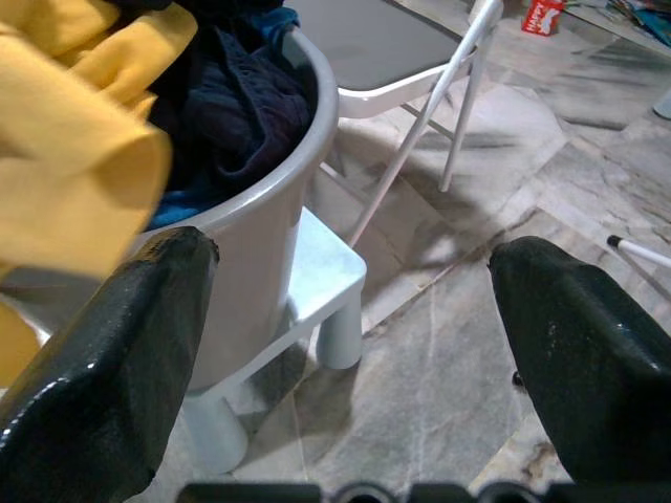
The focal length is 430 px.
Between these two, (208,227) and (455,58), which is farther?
(455,58)

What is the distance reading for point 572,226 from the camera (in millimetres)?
1106

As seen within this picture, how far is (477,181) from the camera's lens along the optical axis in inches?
45.98

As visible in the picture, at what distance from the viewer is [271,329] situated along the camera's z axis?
480 millimetres

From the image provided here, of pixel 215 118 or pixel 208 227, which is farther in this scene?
pixel 215 118

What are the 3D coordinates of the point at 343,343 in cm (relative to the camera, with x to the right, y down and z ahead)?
(1.4, 16.4, 73.4)

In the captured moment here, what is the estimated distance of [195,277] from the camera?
0.286ft

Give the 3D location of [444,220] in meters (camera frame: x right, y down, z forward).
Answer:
(0.272, -0.068, 1.068)

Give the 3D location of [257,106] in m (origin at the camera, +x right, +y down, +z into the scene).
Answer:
(-0.048, -0.088, 0.265)

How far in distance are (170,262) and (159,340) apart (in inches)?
0.60

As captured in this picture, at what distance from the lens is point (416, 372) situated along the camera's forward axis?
0.828 m

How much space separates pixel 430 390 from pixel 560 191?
72.5 cm

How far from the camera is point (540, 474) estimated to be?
73.9 centimetres

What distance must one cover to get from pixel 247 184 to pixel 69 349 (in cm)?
20.6

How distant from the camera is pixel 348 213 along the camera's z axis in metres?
1.054

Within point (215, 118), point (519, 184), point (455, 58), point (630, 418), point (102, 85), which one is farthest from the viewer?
point (519, 184)

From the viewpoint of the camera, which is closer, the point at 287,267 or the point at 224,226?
the point at 224,226

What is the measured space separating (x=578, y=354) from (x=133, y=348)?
6.9cm

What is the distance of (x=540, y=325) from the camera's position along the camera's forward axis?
3.18 inches

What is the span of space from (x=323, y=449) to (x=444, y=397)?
9.64 inches

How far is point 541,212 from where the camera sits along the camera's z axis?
1126mm

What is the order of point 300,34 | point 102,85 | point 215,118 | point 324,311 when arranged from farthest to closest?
point 324,311 > point 300,34 > point 215,118 > point 102,85

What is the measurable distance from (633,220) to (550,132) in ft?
1.231
